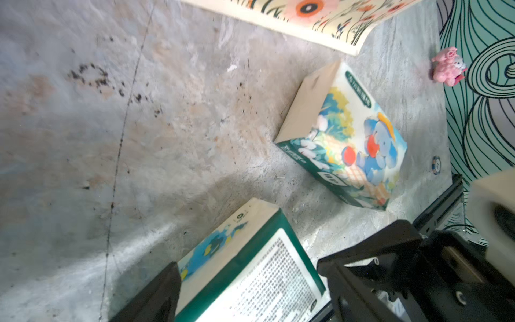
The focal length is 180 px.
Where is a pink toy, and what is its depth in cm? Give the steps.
Pixel: (447, 68)
Opposite edges: (439, 52), (456, 84)
Span in the image = √((456 − 439)² + (84 − 52)²) = 36 px
Actual span ≈ 7.2 cm
Depth = focal length × actual span / span in the image = 180 × 7.2 / 36 = 36.0 cm
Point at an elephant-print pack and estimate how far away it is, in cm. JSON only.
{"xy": [343, 139], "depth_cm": 16.9}
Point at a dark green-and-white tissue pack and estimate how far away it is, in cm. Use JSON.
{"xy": [251, 267], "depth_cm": 12.7}
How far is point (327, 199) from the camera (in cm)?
23.9
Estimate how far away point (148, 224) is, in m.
0.144
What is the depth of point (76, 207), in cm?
12.4
